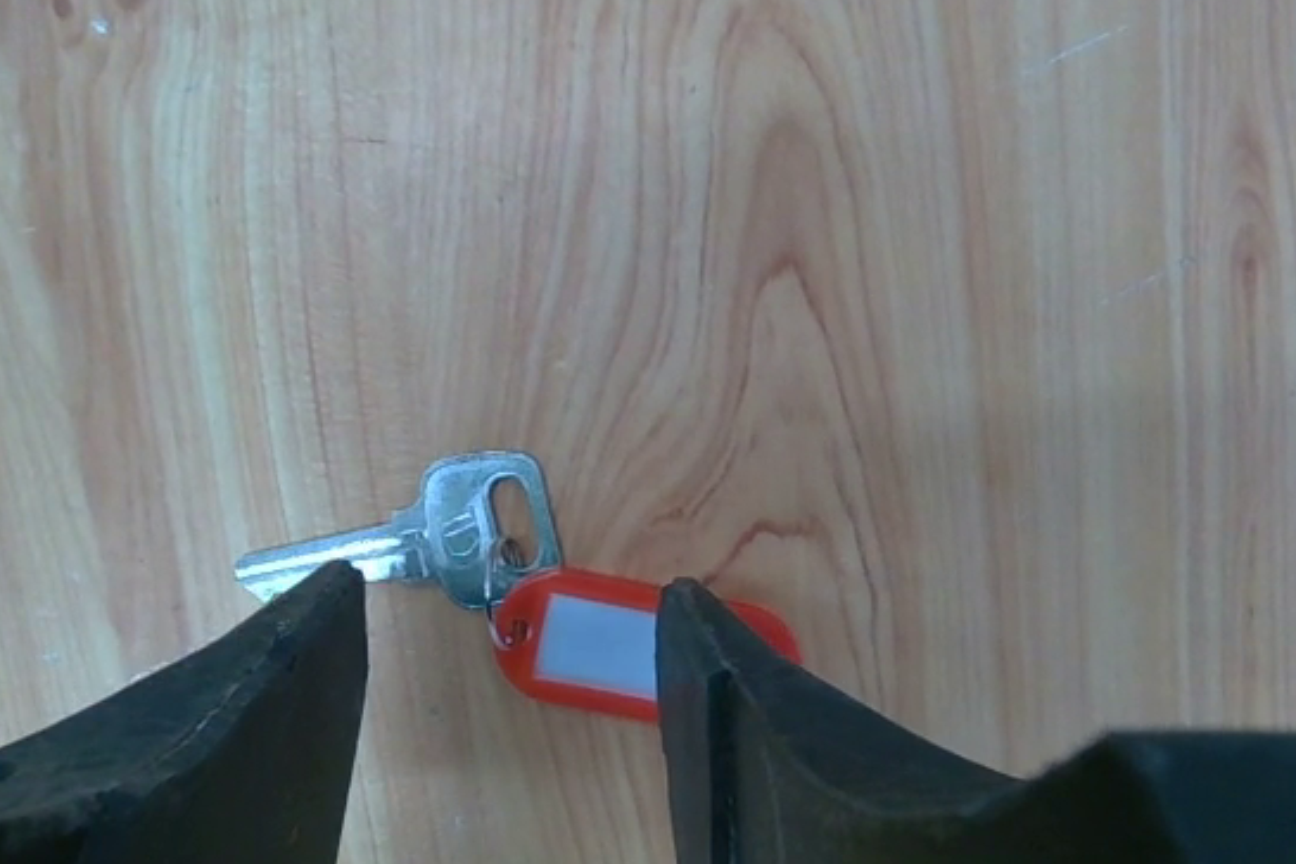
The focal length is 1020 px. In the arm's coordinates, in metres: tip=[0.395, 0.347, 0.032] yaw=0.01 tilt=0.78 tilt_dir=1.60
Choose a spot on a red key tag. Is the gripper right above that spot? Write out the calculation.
Red key tag: pixel (575, 615)
Going straight down, the gripper lands at: (512, 573)
Gap right in the image ≈ 0.010 m
Gap up in the image ≈ -0.006 m
Image right, in the arm's axes = (cos(yaw), sin(yaw)) = (cos(0.01), sin(0.01)) = (1.000, 0.010)
Image up, in the arm's axes = (-sin(yaw), cos(yaw)) = (-0.010, 1.000)
Move = gap right × image right + gap up × image up = 0.010 × (1.000, 0.010) + (-0.006) × (-0.010, 1.000) = (0.010, -0.006) m
Goal = tip + move = (0.395, 0.347) + (0.010, -0.006) = (0.405, 0.341) m
Distance to move = √(0.010² + (-0.006)²) = 0.012 m
Lined up (within 0.02 m)? 0.012 < 0.02, so yes
